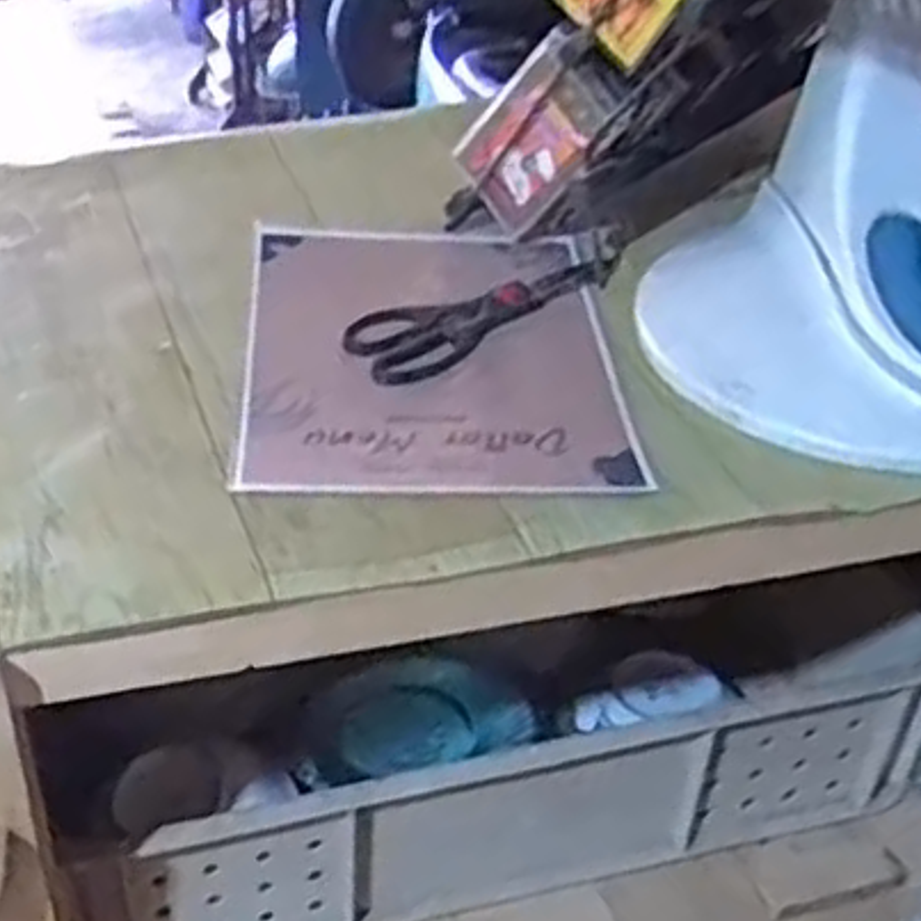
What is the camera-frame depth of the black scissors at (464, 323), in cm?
79.1
